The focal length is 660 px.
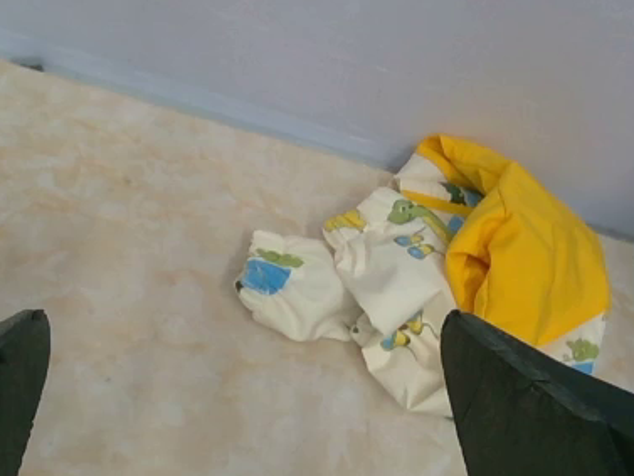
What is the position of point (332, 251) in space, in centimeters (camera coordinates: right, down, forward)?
(1.1, 1.1, 52.2)

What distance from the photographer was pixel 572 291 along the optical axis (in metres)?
0.536

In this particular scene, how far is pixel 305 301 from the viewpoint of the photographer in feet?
1.596

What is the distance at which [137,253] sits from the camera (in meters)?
0.492

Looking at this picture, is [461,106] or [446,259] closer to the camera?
[446,259]

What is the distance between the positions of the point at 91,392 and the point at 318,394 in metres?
0.163

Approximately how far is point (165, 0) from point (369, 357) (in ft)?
1.041

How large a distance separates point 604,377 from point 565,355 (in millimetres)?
95

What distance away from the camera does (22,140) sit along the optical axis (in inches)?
19.75

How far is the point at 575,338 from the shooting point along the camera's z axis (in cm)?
53.2

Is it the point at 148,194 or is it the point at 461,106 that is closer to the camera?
the point at 148,194

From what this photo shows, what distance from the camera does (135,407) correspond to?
17.30 inches

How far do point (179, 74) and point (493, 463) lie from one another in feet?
1.680

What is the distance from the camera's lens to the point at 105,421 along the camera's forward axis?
429 millimetres

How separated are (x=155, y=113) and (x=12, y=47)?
13.6cm

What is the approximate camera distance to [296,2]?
50.1 cm

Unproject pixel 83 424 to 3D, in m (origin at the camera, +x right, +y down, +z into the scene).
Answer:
(-0.154, 0.123, 0.422)

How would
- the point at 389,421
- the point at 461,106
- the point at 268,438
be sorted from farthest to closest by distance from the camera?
the point at 461,106 > the point at 389,421 > the point at 268,438

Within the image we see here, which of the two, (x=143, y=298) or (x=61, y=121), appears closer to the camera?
(x=143, y=298)

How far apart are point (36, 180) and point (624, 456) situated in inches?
19.11

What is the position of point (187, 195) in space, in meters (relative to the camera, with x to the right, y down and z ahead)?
(-0.106, -0.034, 0.530)

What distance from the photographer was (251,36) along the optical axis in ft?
1.749

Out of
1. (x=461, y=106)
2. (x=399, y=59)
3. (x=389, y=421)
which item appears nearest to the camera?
(x=389, y=421)
